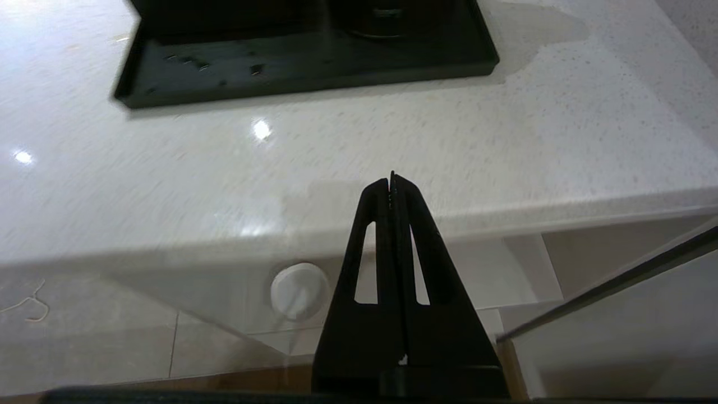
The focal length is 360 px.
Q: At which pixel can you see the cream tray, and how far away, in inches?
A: can't see any cream tray
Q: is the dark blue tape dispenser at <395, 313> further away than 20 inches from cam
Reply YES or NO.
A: no dark blue tape dispenser in view
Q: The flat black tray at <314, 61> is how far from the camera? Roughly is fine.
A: approx. 14 inches
